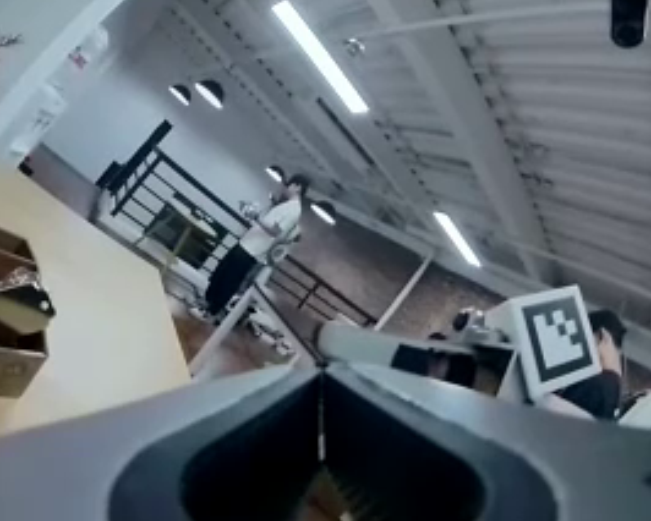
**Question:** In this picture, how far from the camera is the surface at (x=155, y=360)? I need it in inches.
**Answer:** 25.5 in

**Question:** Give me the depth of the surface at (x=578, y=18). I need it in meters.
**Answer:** 1.301 m

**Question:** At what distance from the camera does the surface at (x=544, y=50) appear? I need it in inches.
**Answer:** 62.0 in

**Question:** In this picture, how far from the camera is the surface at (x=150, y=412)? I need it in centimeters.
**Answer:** 8.3 cm

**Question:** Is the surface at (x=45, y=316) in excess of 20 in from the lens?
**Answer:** no

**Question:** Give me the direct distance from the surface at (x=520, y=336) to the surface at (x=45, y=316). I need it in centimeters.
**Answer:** 41.0 cm

